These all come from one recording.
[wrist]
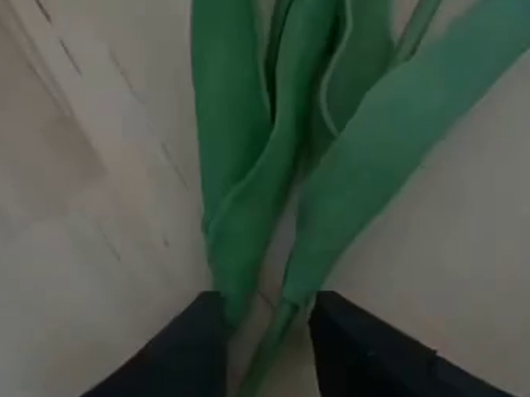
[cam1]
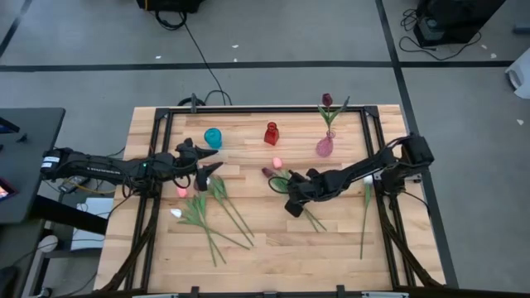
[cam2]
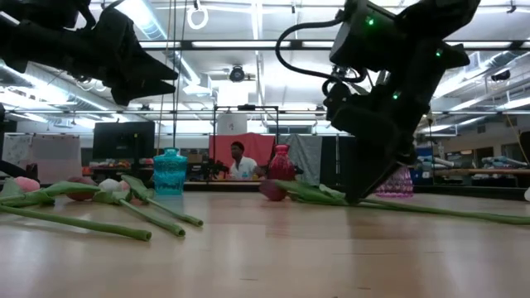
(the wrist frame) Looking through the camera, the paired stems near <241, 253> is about 11 cm away.
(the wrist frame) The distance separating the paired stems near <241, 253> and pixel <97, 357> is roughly 4 cm.
